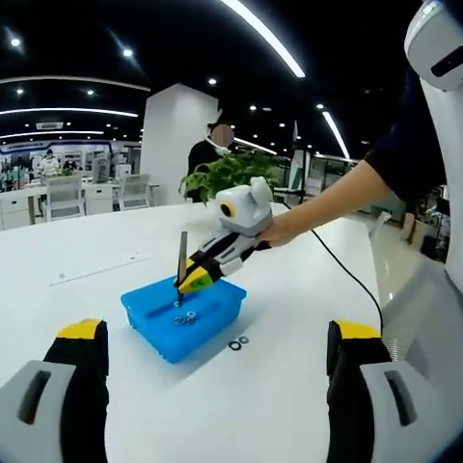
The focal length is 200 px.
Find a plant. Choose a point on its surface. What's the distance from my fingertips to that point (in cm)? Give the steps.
Where the fingertips would meet: pixel (222, 327), depth ≈ 11.6 cm
Plant: pixel (234, 169), depth ≈ 75.1 cm
Forward = object depth − fingertip depth = 75.1 − 11.6 = 63.5 cm
Right of the fingertips ≈ 6.7 cm
Down from the fingertips ≈ -30.0 cm
Total distance = √(forward² + right² + down²) = √(63.5² + 6.7² + (-30.0)²) = 70.5 cm
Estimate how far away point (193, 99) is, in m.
3.094
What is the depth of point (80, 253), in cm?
48.9
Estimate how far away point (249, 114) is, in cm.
422.5
